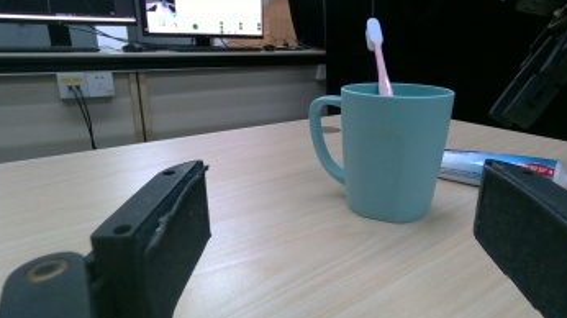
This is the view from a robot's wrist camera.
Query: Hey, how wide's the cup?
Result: 0.111 metres
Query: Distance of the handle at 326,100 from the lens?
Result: 0.302 metres
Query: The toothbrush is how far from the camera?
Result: 0.333 metres
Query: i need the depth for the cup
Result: 0.249 metres
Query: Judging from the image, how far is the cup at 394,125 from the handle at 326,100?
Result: 0.073 metres
